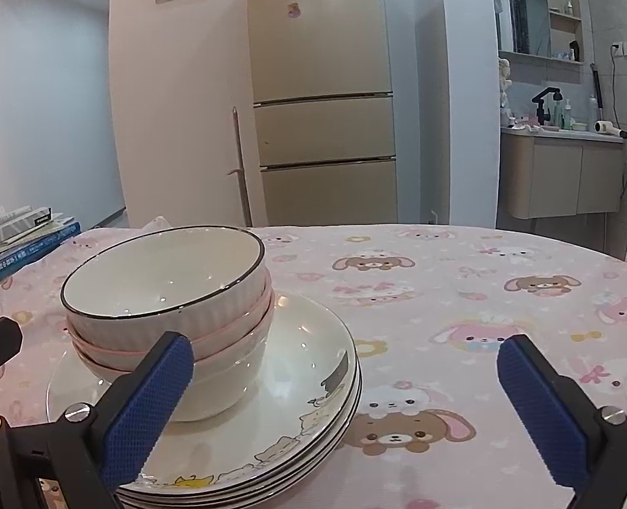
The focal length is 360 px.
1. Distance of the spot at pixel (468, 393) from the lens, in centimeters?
22.8
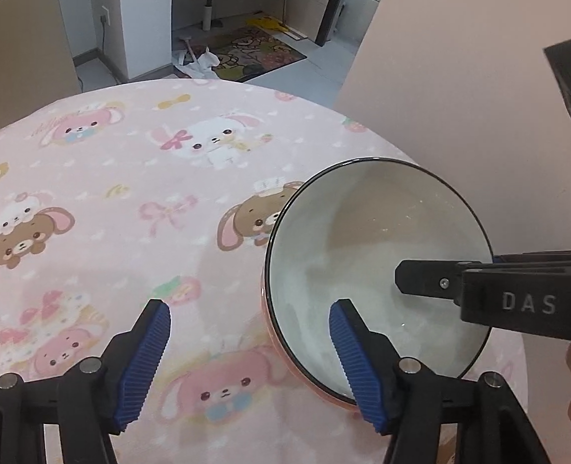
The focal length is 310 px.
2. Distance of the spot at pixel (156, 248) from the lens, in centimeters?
20.8
